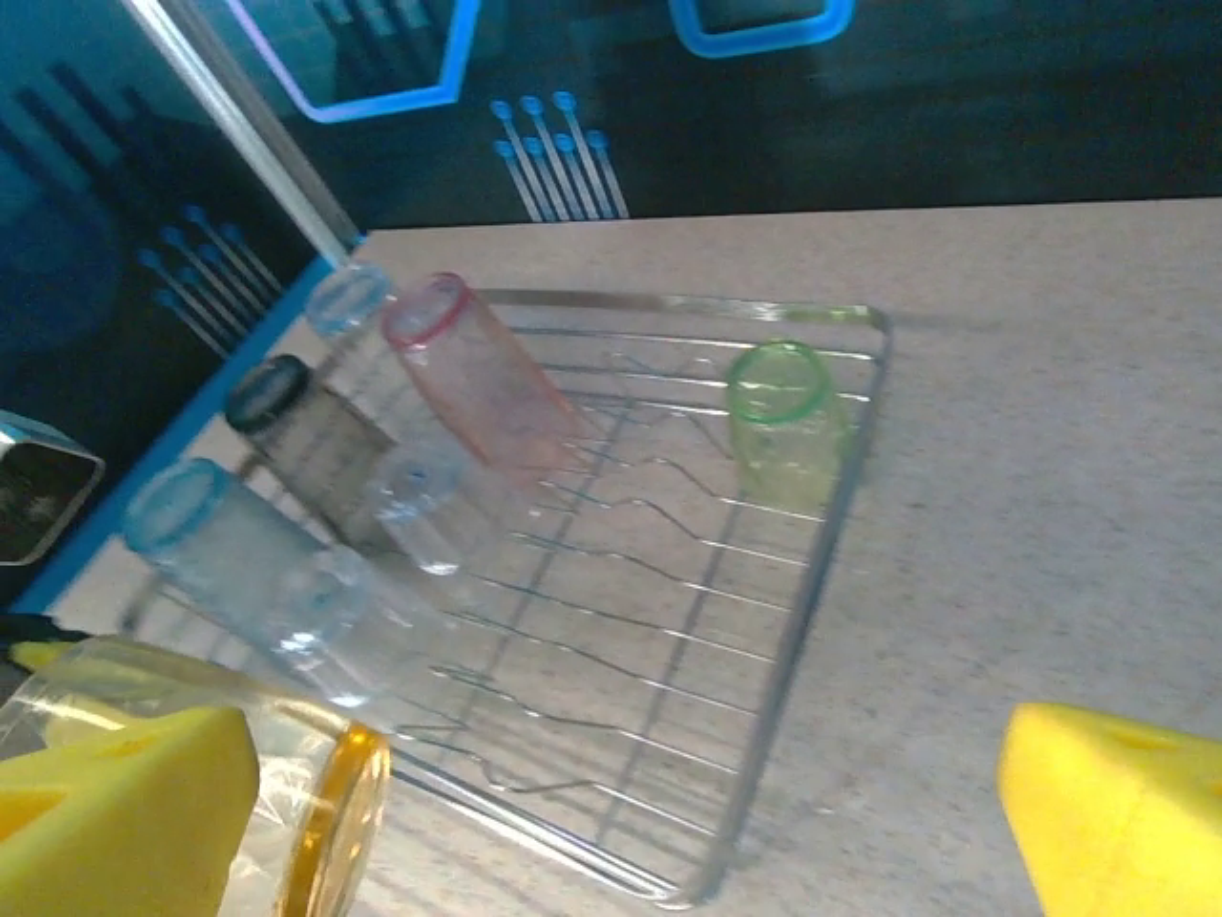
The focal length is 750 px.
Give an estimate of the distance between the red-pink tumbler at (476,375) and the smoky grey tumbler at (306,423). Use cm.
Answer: 11.0 centimetres
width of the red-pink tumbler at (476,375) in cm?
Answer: 7.1 centimetres
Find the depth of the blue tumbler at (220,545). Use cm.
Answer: 41.7 centimetres
